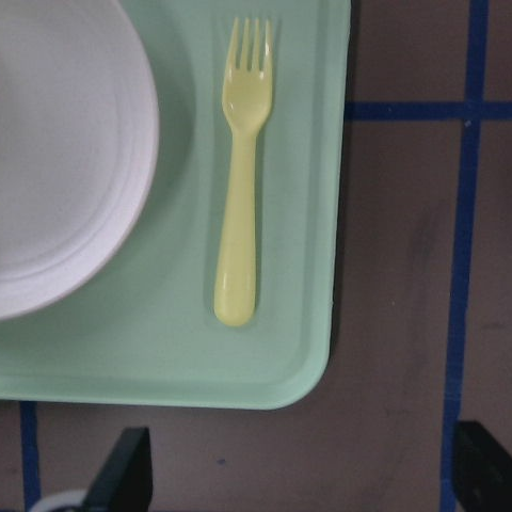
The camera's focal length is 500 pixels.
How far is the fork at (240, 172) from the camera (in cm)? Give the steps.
Actual span ≈ 15.0 cm
Opposite edges: (228, 324), (252, 37)
Apparent span = √((252 − 228)² + (324 − 37)²) = 288 px
Depth = focal length × actual span ÷ apparent span = 500 × 15.0 ÷ 288 = 26.0 cm
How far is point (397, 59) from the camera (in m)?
0.257
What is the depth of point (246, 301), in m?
0.268
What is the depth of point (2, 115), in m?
0.253
